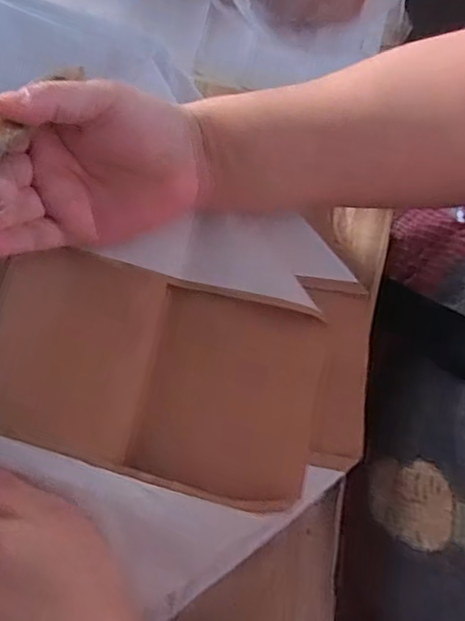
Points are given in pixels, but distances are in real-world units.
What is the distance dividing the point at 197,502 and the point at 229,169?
163 mm

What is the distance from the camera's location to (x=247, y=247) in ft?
1.05

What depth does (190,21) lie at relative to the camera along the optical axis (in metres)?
0.40

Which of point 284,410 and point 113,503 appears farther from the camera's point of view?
point 284,410

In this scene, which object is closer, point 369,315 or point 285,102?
point 285,102

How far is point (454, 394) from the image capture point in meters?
0.32

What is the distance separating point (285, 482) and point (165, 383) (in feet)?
0.24

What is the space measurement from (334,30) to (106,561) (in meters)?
0.37

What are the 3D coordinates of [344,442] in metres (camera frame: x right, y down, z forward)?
(0.053, 0.062, 0.312)

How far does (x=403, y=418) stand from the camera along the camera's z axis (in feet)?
1.14

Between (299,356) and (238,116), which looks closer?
(238,116)

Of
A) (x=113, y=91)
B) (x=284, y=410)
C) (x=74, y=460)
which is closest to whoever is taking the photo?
(x=113, y=91)

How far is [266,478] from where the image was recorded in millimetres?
303

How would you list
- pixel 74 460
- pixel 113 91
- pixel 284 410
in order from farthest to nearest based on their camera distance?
pixel 284 410 > pixel 74 460 > pixel 113 91

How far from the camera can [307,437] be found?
31.2cm

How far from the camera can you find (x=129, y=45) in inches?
12.60

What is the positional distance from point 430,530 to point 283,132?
0.21 m

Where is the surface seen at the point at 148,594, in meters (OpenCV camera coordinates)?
(-0.043, 0.130, 0.289)

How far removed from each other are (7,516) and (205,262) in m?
0.16

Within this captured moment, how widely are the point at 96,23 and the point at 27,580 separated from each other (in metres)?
0.30

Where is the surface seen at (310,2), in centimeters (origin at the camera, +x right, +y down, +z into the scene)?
(5.8, -22.1, 37.5)

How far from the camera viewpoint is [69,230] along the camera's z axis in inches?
10.83

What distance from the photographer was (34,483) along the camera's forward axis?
269 millimetres
